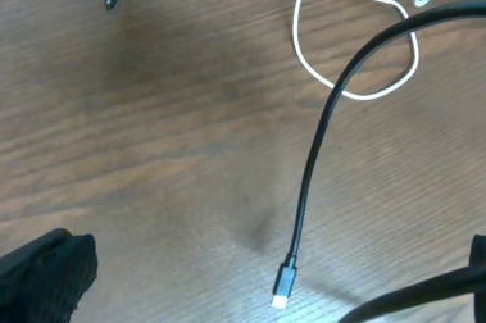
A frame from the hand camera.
In the wrist camera view, aligning the jaws with the black USB plug at (x=286, y=274) takes a move of 0.1 centimetres to the right and 16.1 centimetres down.
The approach depth from the fingertips to the black USB plug at (x=286, y=274) is about 14.0 centimetres.
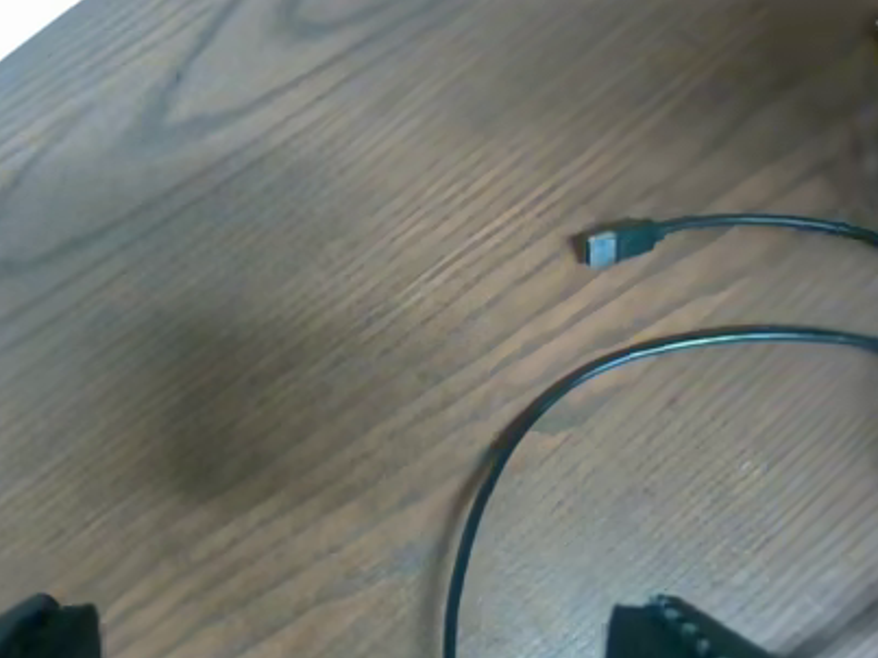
The approach depth from the fingertips to the small plug at (x=624, y=238) is about 22.7 centimetres.
